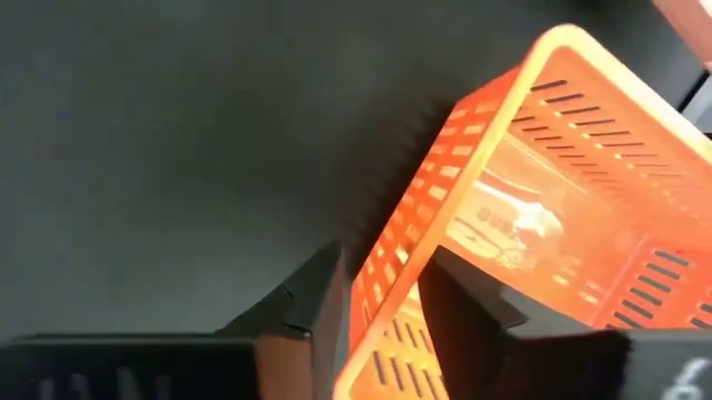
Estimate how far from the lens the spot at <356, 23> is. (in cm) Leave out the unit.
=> 13.0
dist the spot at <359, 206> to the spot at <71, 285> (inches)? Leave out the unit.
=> 4.4
